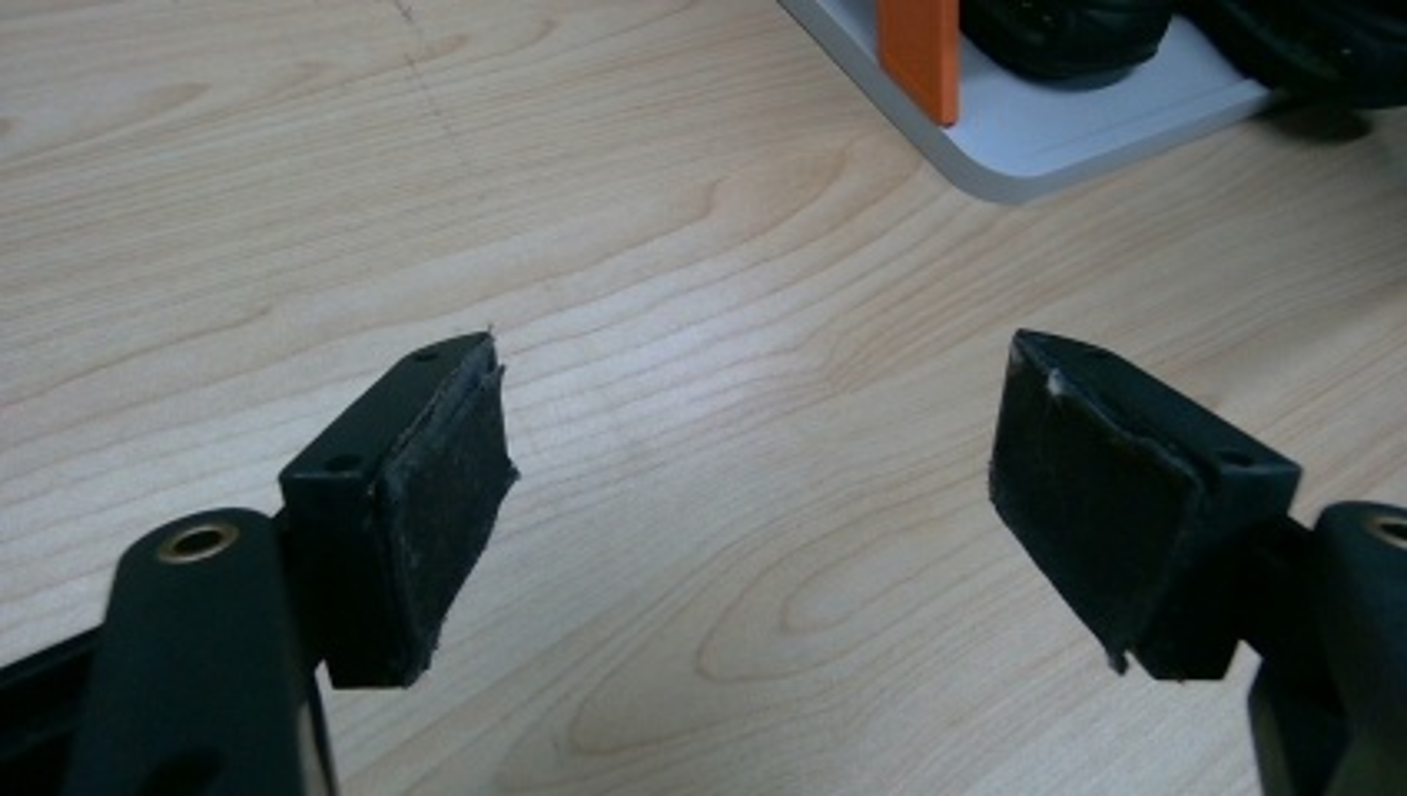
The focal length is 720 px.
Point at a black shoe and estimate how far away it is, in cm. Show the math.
Pixel: (1046, 38)
Edges: (973, 39), (1159, 39)
Apparent span = 1159 − 973 = 186 px
Actual span ≈ 6.9 cm
Distance = focal length × actual span ÷ apparent span = 720 × 6.9 ÷ 186 = 26.7 cm
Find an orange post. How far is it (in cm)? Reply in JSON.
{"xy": [920, 38], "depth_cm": 23.6}
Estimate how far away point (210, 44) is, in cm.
23.4
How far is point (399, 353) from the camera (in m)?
0.185
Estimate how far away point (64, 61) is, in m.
0.221
